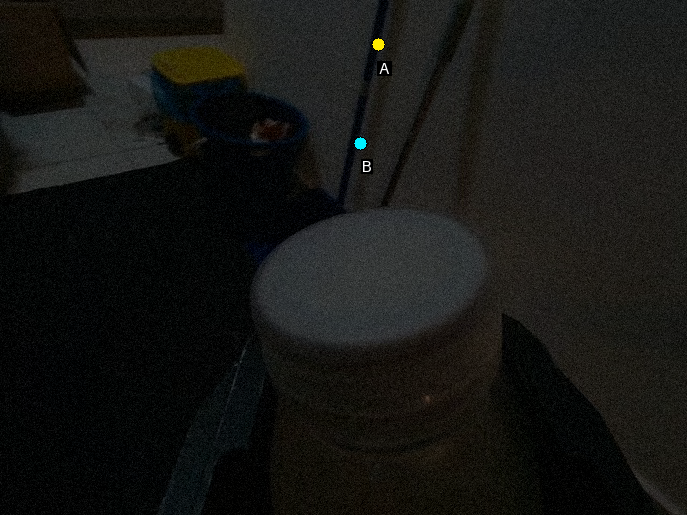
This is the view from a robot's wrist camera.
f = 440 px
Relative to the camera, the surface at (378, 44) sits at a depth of 85.2 cm.
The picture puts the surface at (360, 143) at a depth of 99.3 cm.
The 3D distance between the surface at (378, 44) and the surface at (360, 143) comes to 21.4 cm.
